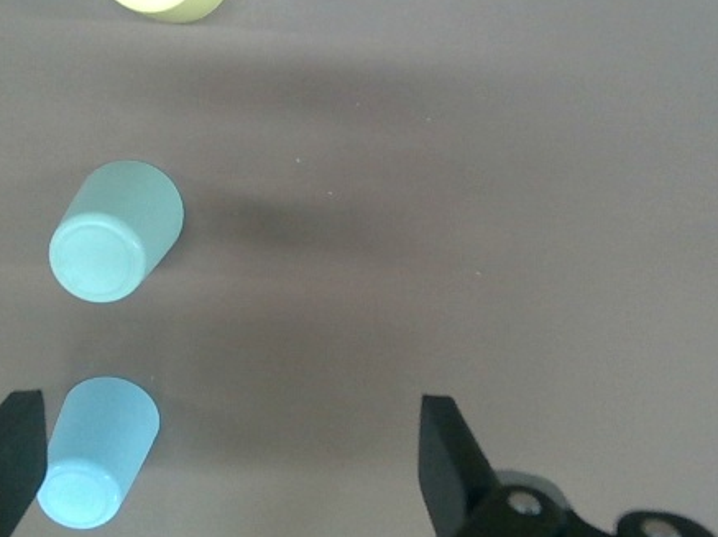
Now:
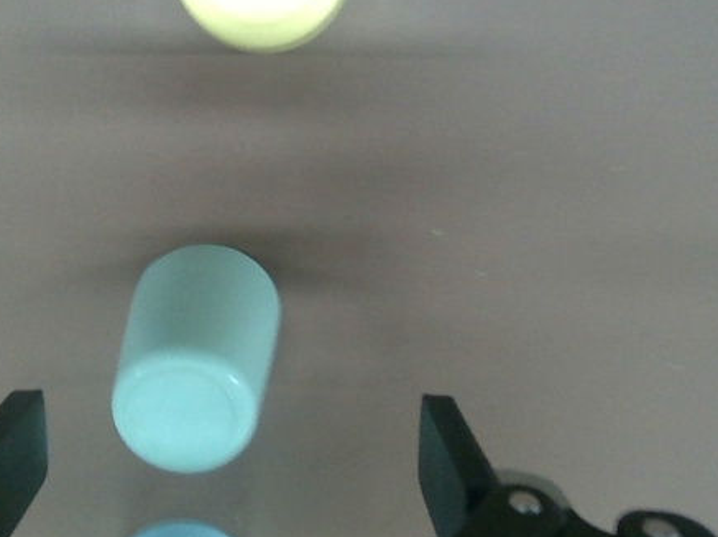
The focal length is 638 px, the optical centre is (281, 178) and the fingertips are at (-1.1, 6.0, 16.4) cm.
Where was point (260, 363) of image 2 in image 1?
[162, 243]
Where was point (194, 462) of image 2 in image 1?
[103, 296]
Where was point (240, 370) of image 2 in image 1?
[141, 238]
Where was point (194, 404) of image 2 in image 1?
[106, 253]
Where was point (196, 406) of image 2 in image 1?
[107, 255]
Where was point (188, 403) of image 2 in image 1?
[100, 253]
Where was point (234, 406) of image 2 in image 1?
[131, 259]
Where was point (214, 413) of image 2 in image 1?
[118, 262]
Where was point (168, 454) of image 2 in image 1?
[85, 288]
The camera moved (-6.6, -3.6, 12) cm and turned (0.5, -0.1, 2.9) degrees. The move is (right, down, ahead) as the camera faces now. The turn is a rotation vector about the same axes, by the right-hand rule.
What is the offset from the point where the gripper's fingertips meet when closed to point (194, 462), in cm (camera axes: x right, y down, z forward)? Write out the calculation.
In image 1: (103, 296)
Lens distortion: small
Without the rotation = (103, 296) rotated by (-0.5, 0.1, -2.9) degrees = (110, 311)
Shift in y = 311 − 462 = -151 px
Pixels from centre = 311 − 178 = 133 px
Depth = (focal length × move down − pixels from centre × move ahead) / shift = (638 × (-3.6) − 133 × 12) / (-151) = (-2296.8 − 1596) / (-151) = -3892.8 / (-151) = 25.8 cm
Right of the camera = (x − centre x) × depth / focal length = (194 − 281) × 25.8 / 638 = -3.5 cm
Down from the camera = (y − centre y) × depth / focal length = (462 − 178) × 25.8 / 638 = 11.5 cm
From the fingertips = (right, down, depth) − fingertips = (-3.5, 11.5, 25.8) − (-1.1, 6.0, 16.4) = (-2.4, 5.5, 9.4) cm
Between the fingers? no
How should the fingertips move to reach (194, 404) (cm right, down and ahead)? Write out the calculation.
In image 1: (106, 253)
Lens distortion: small
Without the rotation = (106, 253) rotated by (-0.5, 0.1, -2.9) degrees = (111, 267)
Shift in y = 267 − 404 = -137 px
Pixels from centre = 267 − 178 = 89 px
Depth = (focal length × move down − pixels from centre × move ahead) / shift = (638 × (-3.6) − 89 × 12) / (-137) = (-2296.8 − 1068) / (-137) = -3364.8 / (-137) = 24.6 cm
Right of the camera = (x − centre x) × depth / focal length = (194 − 281) × 24.6 / 638 = -3.4 cm
Down from the camera = (y − centre y) × depth / focal length = (404 − 178) × 24.6 / 638 = 8.7 cm
From the fingertips = (right, down, depth) − fingertips = (-3.4, 8.7, 24.6) − (-1.1, 6.0, 16.4) = (-2.3, 2.7, 8.2) cm
Between the fingers? no
